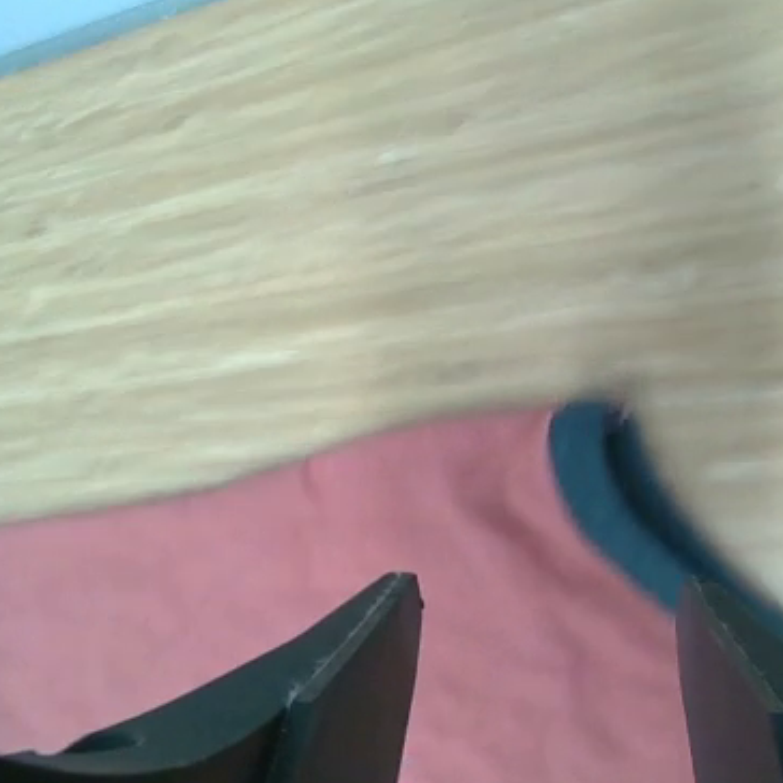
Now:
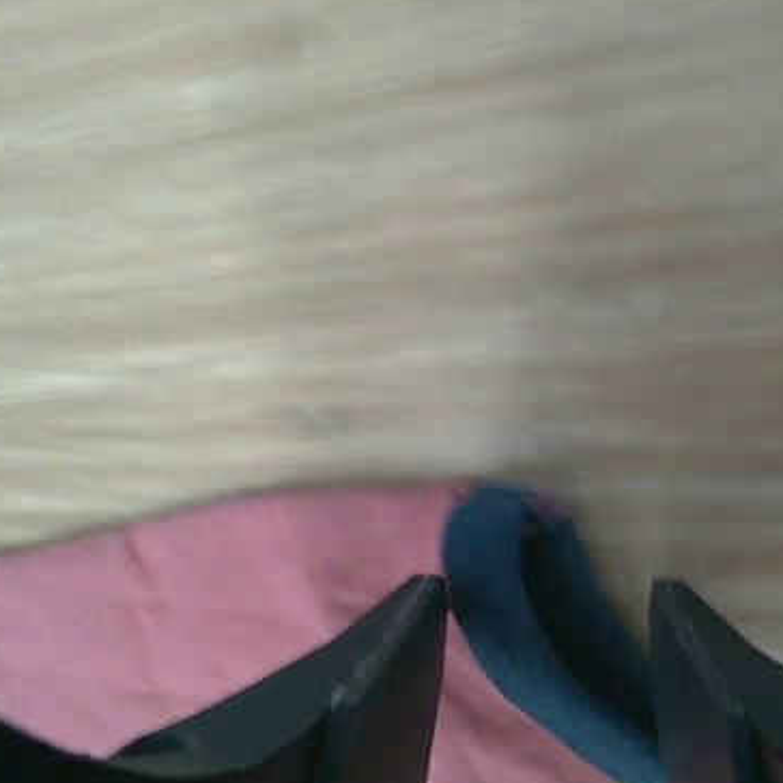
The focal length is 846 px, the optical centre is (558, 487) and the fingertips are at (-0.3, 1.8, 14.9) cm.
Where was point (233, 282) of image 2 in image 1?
[396, 278]
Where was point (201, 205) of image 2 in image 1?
[378, 227]
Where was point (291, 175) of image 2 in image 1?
[445, 205]
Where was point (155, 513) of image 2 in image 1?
[325, 449]
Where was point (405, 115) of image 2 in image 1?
[526, 163]
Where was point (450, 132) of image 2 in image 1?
[556, 173]
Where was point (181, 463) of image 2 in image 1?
[349, 409]
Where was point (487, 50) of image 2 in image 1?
[580, 121]
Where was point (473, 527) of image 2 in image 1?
[570, 427]
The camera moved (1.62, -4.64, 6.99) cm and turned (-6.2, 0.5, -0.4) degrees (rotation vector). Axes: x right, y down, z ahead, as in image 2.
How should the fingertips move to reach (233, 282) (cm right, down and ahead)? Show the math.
In image 1: (396, 278)
Lens distortion: small
With the camera's turn undone = (396, 278) rotated by (6.2, -0.5, 0.4) degrees = (385, 176)
Disparity in x = 385 - 233 = 152 px
Pixels from centre = 385 - 558 = -173 px
Depth = (focal length · move right - pixels from centre · move ahead) / disparity = (846 · 1.62 - (-173) · 6.99) / 152 = (1370.52 - (-1209.27)) / 152 = 2579.79 / 152 = 17.0 cm
Right of the camera = (x - centre x) · depth / focal length = (233 - 558) · 17.0 / 846 = -6.5 cm
Down from the camera = (y - centre y) · depth / focal length = (282 - 487) · 17.0 / 846 = -4.1 cm
Offset = (right, down, depth) - fingertips = (-6.5, -4.1, 17.0) - (-0.3, 1.8, 14.9) = (-6.2, -5.9, 2.1) cm
Would the fingertips close on that exact spot? no
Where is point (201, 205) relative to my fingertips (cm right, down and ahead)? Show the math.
In image 1: (378, 227)
Lens distortion: small
With the camera's turn undone = (378, 227) rotated by (6.2, -0.5, 0.4) degrees = (365, 121)
Disparity in x = 365 - 201 = 164 px
Pixels from centre = 365 - 558 = -193 px
Depth = (focal length · move right - pixels from centre · move ahead) / disparity = (846 · 1.62 - (-193) · 6.99) / 164 = (1370.52 - (-1349.07)) / 164 = 2719.59 / 164 = 16.6 cm
Right of the camera = (x - centre x) · depth / focal length = (201 - 558) · 16.6 / 846 = -7.0 cm
Down from the camera = (y - centre y) · depth / focal length = (205 - 487) · 16.6 / 846 = -5.5 cm
Offset = (right, down, depth) - fingertips = (-7.0, -5.5, 16.6) - (-0.3, 1.8, 14.9) = (-6.7, -7.3, 1.7) cm
Would the fingertips close on that exact spot? no
